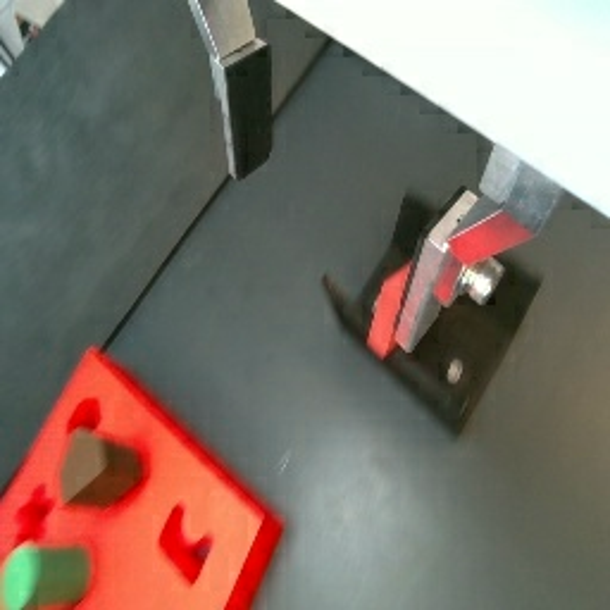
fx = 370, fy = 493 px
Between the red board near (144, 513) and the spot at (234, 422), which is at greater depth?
the spot at (234, 422)

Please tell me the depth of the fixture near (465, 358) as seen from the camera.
around 29.8 cm

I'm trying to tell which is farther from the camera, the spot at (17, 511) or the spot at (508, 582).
the spot at (17, 511)

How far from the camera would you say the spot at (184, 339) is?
around 40.2 cm

